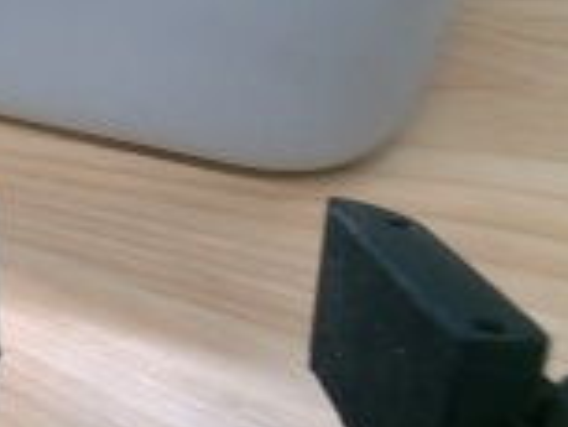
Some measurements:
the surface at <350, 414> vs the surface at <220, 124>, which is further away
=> The surface at <220, 124>
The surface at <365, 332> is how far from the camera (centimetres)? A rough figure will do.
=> ~9 centimeters
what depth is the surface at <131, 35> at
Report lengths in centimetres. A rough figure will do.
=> ~16 centimeters
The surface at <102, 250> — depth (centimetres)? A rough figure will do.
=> ~17 centimeters
